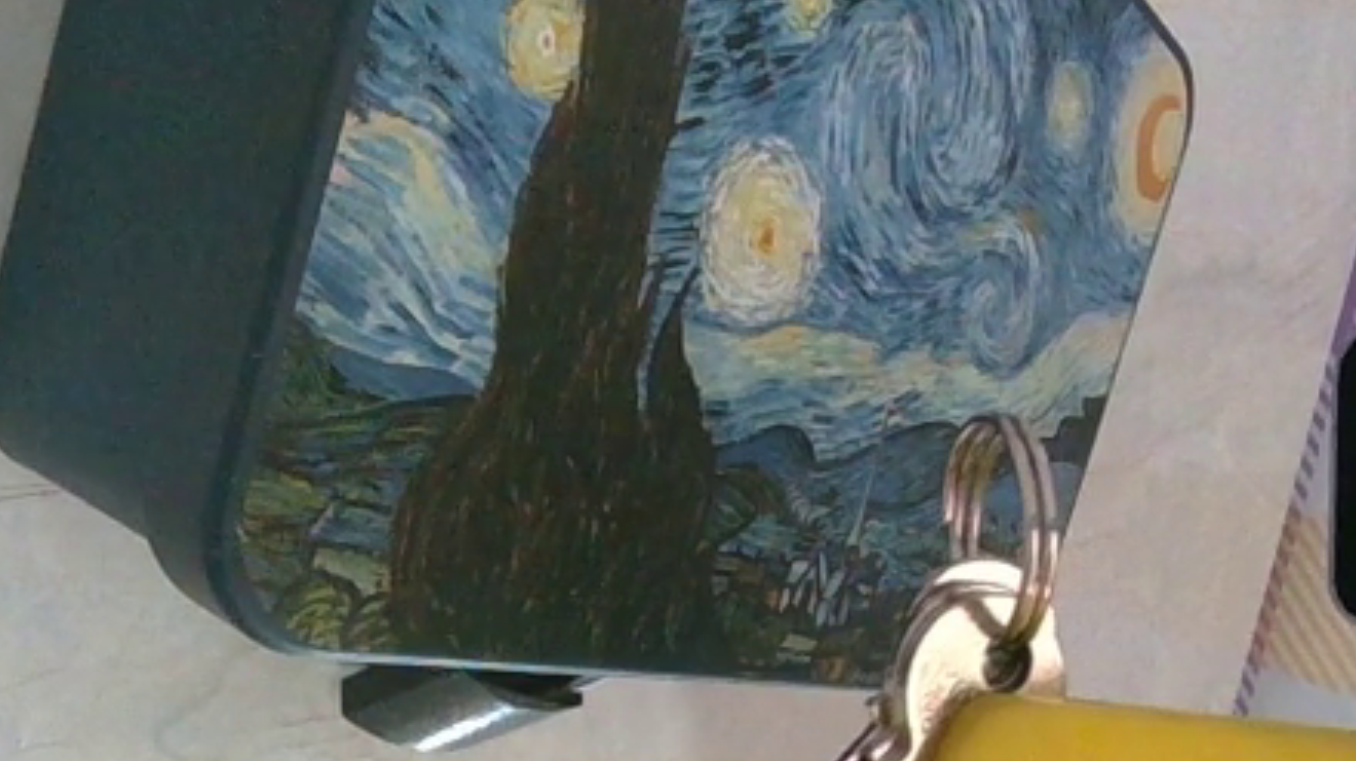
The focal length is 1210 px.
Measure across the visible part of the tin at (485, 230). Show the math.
Actual size ≈ 18.9 cm
Endpoints: (19, 209), (1148, 262)
Apparent size = √((1148 − 19)² + (262 − 209)²) = 1130 px
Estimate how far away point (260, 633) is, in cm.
11.7
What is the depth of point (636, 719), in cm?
27.6
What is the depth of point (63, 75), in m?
0.152
